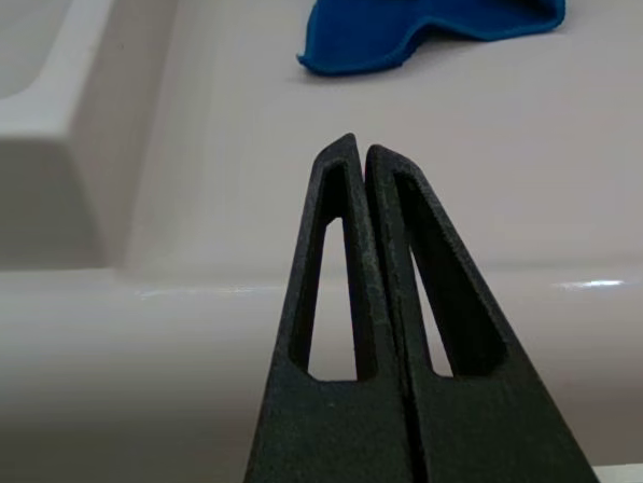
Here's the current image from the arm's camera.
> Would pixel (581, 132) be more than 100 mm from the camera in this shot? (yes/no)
Yes.
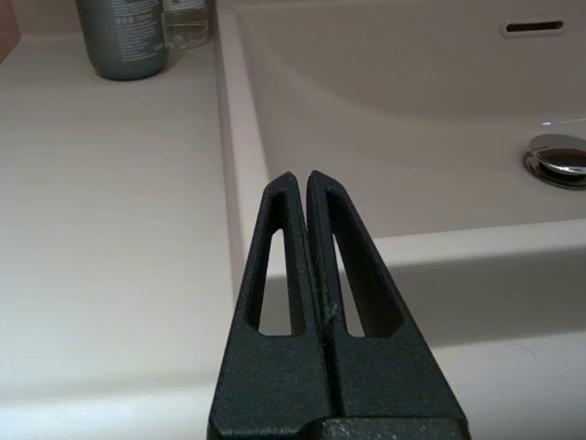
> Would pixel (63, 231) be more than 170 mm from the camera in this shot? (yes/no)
Yes.
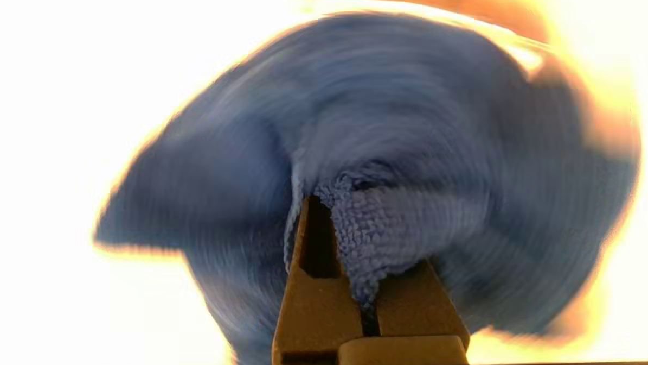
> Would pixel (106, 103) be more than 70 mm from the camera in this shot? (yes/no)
Yes.
